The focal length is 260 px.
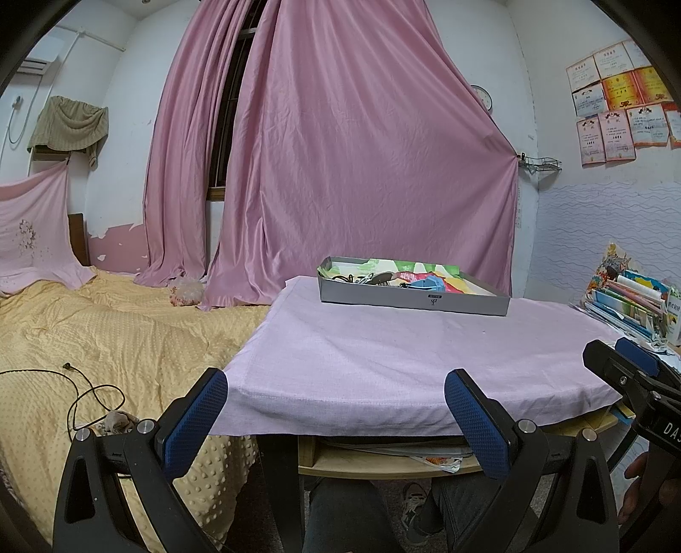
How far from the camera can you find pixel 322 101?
107.2 cm

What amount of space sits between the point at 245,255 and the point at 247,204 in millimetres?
249

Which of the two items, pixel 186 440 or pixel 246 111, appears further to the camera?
pixel 246 111

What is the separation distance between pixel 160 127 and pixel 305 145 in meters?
1.082

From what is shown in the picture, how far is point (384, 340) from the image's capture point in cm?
29.3

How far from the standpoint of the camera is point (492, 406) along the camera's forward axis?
0.245 ft

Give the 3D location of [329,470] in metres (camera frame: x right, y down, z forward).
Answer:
(-0.008, 0.205, 0.259)

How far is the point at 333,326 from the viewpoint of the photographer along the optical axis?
12.54 inches

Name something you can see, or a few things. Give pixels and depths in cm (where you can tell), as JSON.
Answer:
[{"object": "bumpy yellow blanket", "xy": [107, 332]}, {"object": "soft lilac cloth", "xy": [404, 353], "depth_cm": 26.6}]

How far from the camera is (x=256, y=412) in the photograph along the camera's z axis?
19.3cm

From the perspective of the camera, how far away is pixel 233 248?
1.177m

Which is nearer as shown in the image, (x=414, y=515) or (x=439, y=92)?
(x=414, y=515)

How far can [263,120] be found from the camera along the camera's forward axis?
1.053m

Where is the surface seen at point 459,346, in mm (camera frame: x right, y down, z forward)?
(149, 61, 289)

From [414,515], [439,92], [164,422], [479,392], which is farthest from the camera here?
[439,92]

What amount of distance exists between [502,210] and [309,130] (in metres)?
1.099

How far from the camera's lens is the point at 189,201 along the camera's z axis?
1279mm

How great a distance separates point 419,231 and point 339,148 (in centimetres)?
57.3
